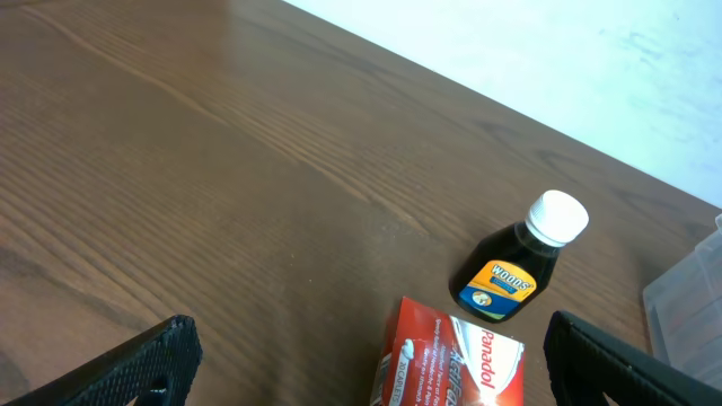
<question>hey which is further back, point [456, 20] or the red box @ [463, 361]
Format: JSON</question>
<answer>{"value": "point [456, 20]"}</answer>
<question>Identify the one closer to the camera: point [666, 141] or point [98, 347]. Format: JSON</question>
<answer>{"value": "point [98, 347]"}</answer>
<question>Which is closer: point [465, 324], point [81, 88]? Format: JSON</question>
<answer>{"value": "point [465, 324]"}</answer>
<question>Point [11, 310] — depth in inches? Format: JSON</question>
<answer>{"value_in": 8.0}</answer>
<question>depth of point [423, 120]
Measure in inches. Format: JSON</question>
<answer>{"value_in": 18.8}</answer>
